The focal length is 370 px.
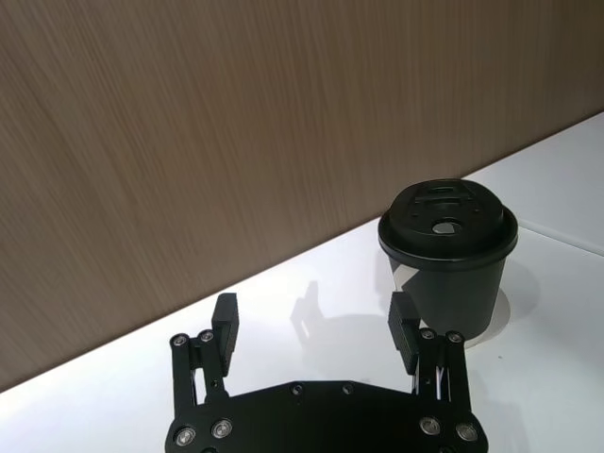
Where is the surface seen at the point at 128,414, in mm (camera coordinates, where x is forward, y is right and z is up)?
(287, -134, -145)

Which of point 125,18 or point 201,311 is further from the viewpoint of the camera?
point 201,311

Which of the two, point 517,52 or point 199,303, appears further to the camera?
point 517,52

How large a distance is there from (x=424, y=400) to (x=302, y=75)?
31.7 cm

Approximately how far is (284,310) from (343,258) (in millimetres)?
93

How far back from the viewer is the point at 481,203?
244 mm

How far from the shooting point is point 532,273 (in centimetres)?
32.8

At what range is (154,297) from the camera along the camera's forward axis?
374 millimetres

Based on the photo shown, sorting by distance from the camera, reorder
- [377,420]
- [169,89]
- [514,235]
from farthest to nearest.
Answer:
[169,89] > [514,235] > [377,420]

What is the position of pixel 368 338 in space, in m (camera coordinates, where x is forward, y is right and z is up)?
(0.305, 0.056, -0.090)

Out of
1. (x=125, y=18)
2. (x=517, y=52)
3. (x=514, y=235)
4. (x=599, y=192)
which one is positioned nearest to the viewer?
(x=514, y=235)

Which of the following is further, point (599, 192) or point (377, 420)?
point (599, 192)

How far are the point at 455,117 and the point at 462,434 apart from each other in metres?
0.439

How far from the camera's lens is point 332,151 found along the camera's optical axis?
1.329ft

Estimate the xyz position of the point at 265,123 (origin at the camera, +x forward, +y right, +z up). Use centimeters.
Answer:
(35.9, -3.4, 10.2)

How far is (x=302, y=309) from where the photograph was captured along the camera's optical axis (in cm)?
35.0

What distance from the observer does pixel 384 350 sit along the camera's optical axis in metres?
0.290

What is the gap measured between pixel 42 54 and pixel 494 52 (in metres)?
0.474

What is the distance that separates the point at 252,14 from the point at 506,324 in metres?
0.329

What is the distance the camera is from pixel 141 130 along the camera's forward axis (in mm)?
312

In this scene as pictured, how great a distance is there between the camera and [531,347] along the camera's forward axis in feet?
0.868

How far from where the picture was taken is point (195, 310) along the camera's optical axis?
1.255 feet

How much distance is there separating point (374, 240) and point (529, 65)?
0.329 m
